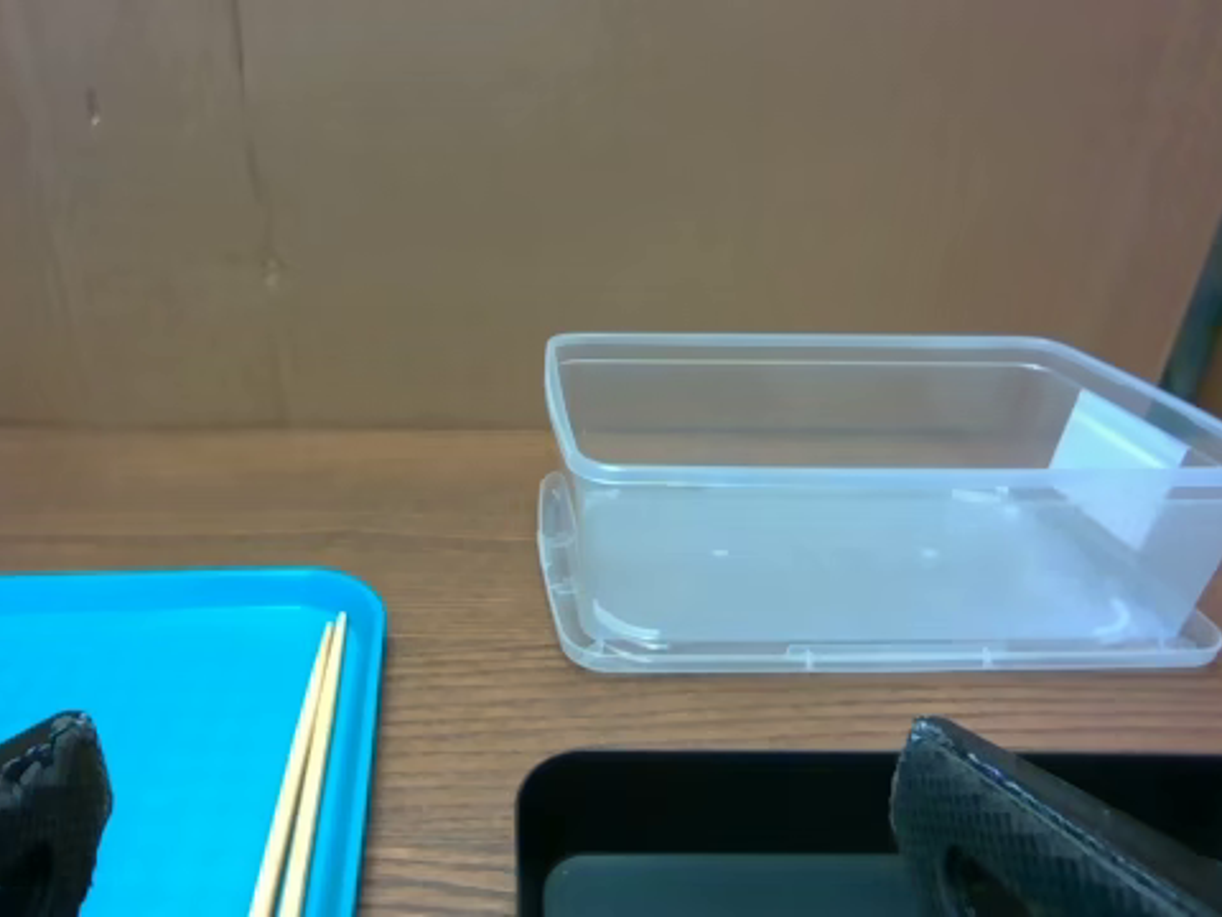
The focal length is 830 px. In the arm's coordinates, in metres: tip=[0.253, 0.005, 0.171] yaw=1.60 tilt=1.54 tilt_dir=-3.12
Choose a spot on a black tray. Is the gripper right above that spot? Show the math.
Black tray: at (660, 831)
Spot straight below the gripper: below the picture
Error right in the picture ≈ 0.058 m
Error up in the picture ≈ 0.130 m
Picture right, in the arm's axes = (cos(yaw), sin(yaw)) = (cos(1.60), sin(1.60)) = (-0.029, 1.000)
Picture up, in the arm's axes = (-sin(yaw), cos(yaw)) = (-1.000, -0.029)
Move = error right * picture right + error up * picture up = 0.058 * (-0.029, 1.000) + 0.130 * (-1.000, -0.029) = (-0.132, 0.054) m
Goal = tip + move = (0.253, 0.005) + (-0.132, 0.054) = (0.121, 0.059) m
Distance to move = sqrt((-0.132)^2 + 0.054^2) = 0.143 m
Lined up (within 0.02 m)? 0.143 >= 0.02, so no
